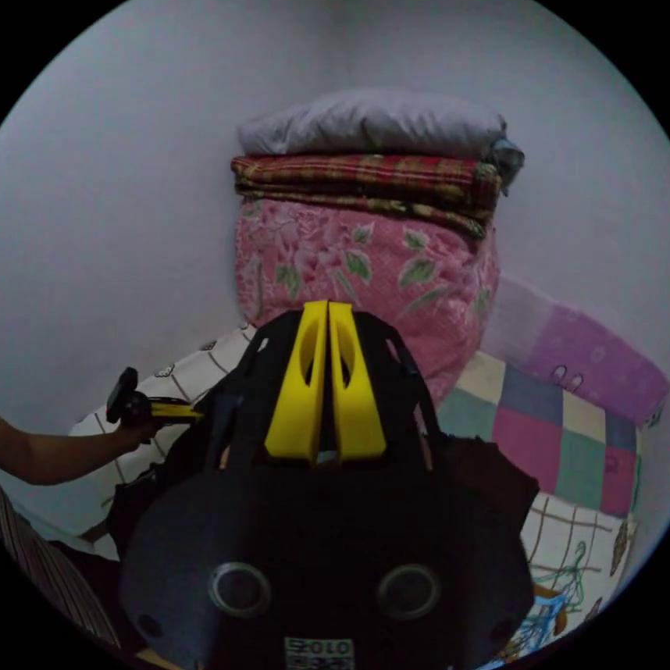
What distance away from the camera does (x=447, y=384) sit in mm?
672

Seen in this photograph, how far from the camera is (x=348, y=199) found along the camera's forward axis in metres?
0.55

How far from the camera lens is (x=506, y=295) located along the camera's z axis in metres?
0.92

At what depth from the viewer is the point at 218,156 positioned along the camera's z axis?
0.65m

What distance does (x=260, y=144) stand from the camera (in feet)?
2.09

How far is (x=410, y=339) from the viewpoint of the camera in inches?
24.24

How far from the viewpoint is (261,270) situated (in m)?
0.88

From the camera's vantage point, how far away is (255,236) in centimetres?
81.7

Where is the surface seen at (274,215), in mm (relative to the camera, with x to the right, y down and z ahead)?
(-222, -445, 724)

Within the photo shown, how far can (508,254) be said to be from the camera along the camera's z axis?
0.82m

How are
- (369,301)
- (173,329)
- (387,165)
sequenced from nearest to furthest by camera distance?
(387,165), (369,301), (173,329)

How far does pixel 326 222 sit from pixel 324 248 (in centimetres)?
8.3

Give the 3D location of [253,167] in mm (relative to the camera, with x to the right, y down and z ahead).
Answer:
(-312, -651, 668)

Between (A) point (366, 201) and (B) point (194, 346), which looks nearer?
(A) point (366, 201)

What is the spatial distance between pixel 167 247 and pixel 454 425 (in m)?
1.42

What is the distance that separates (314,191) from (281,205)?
0.514 ft

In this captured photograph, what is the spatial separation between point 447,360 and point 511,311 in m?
0.71

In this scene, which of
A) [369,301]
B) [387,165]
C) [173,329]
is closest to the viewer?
[387,165]

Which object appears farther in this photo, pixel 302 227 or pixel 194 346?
pixel 194 346

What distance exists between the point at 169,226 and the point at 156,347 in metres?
0.56

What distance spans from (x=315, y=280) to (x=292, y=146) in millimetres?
496

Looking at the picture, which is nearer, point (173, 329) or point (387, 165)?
point (387, 165)

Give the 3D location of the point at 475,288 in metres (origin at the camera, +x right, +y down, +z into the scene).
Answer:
(0.410, -0.133, 0.558)
